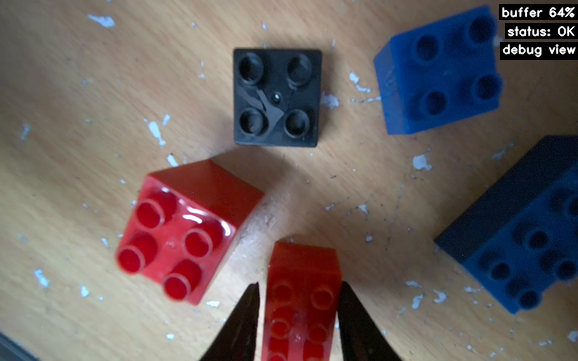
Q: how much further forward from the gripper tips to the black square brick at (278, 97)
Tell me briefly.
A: About 1.3 cm along the axis.
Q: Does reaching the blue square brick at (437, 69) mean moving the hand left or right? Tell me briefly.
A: From what I can see, right.
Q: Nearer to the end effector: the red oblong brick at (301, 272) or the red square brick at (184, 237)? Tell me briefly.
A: The red oblong brick.
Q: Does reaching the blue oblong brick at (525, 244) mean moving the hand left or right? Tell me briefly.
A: Right, that's it.
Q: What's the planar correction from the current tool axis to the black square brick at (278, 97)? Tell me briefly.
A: Just 0.6 cm to the left and 8.0 cm up.
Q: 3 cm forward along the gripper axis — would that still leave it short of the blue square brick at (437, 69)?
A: No.
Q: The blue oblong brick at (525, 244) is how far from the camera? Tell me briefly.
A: Depth: 7.3 cm.
